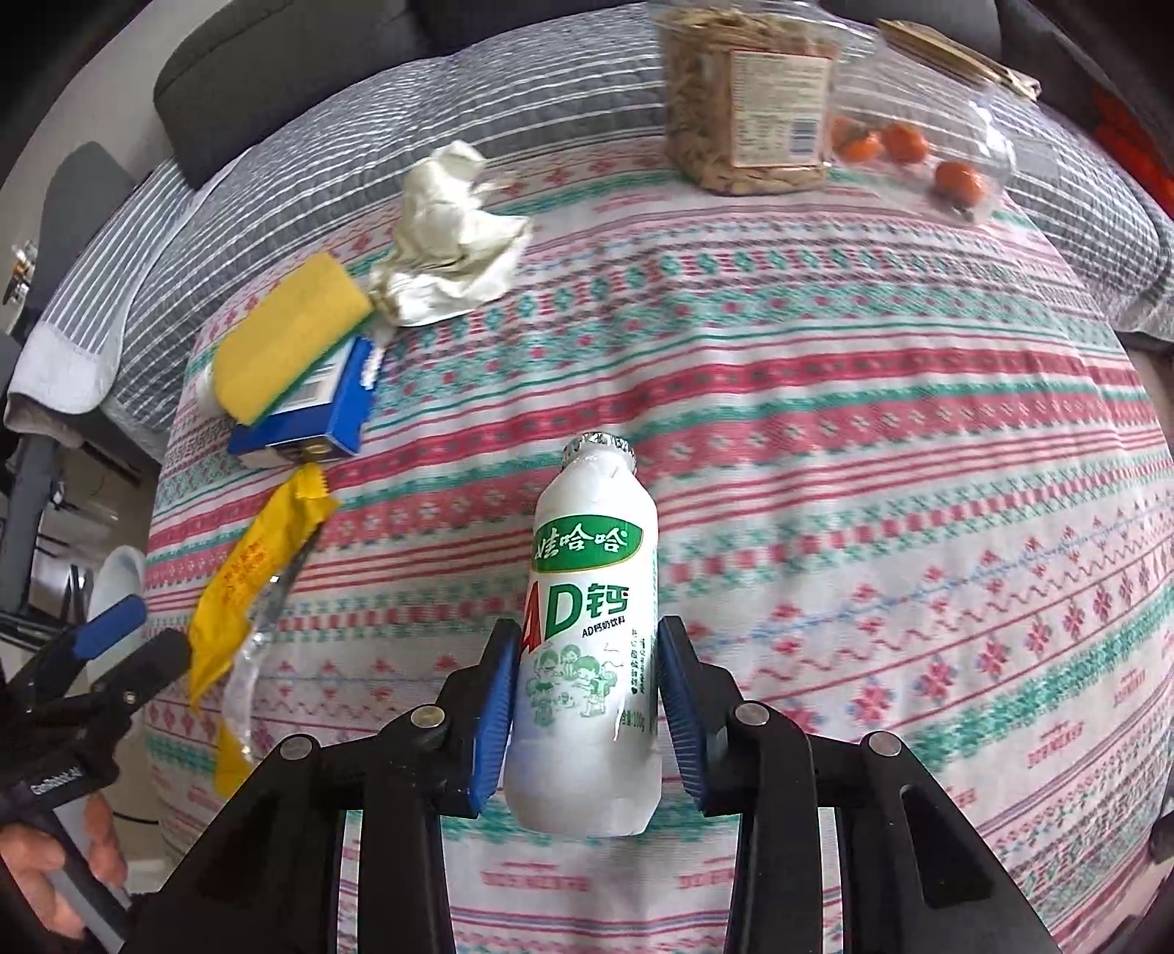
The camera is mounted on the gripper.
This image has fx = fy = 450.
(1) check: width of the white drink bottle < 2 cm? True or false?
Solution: false
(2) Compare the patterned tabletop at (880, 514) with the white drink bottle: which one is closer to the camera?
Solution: the white drink bottle
